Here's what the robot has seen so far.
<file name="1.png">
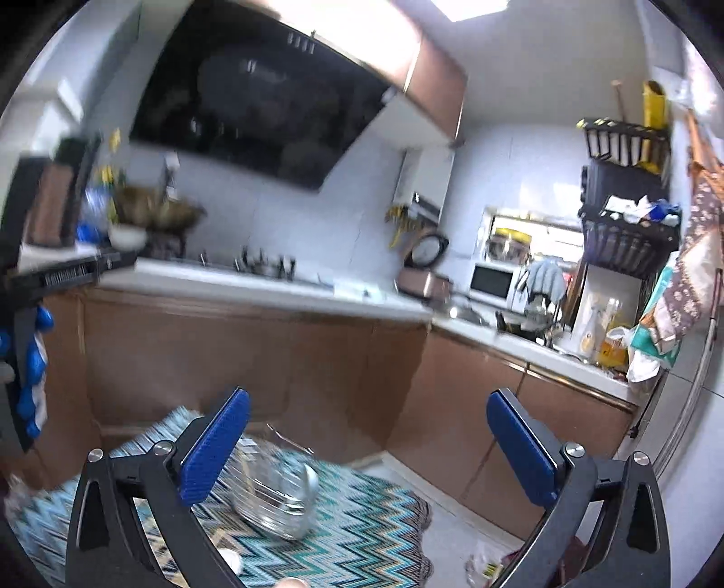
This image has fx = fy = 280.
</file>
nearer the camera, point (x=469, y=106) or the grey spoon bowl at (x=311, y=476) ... The grey spoon bowl at (x=311, y=476)
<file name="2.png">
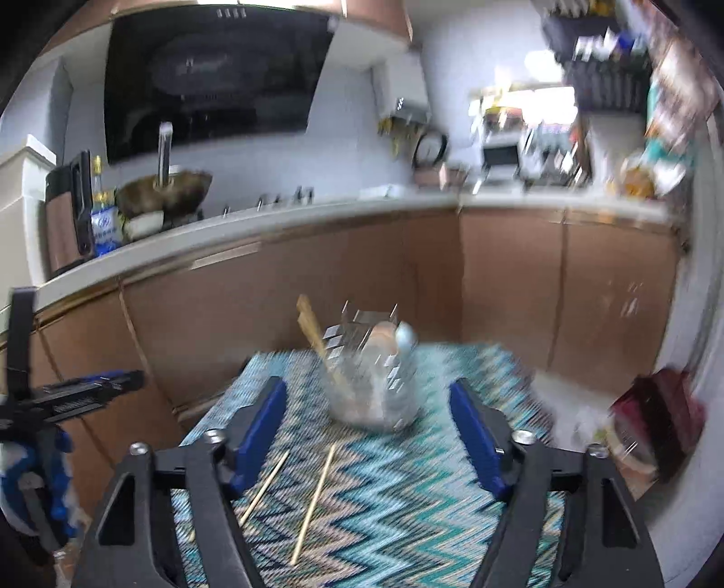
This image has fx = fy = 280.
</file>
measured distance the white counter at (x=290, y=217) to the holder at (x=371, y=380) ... 45 cm
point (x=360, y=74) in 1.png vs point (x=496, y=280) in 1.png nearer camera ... Point (x=360, y=74) in 1.png
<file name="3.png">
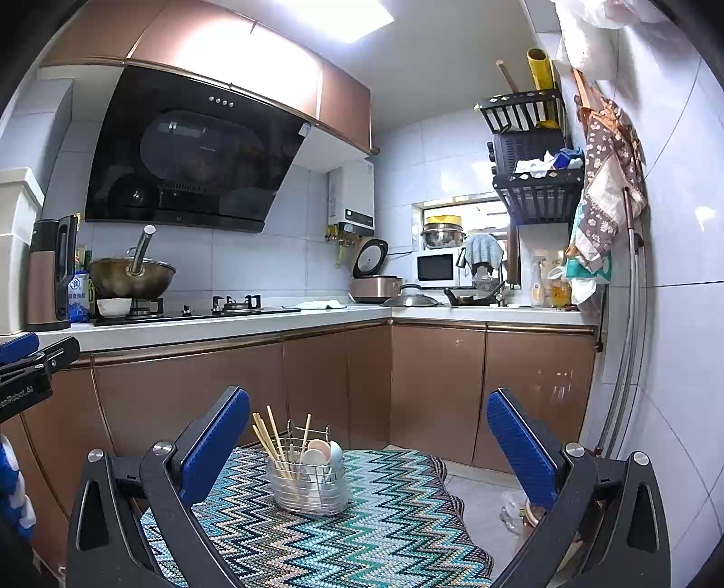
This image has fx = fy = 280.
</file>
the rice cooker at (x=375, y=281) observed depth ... 170 cm
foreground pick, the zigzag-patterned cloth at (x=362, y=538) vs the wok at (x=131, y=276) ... The zigzag-patterned cloth
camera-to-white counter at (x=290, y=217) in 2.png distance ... 63 cm
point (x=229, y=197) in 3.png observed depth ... 105 cm
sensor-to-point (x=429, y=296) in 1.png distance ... 153 cm
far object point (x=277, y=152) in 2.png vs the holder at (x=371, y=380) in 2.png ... Point (x=277, y=152) in 2.png
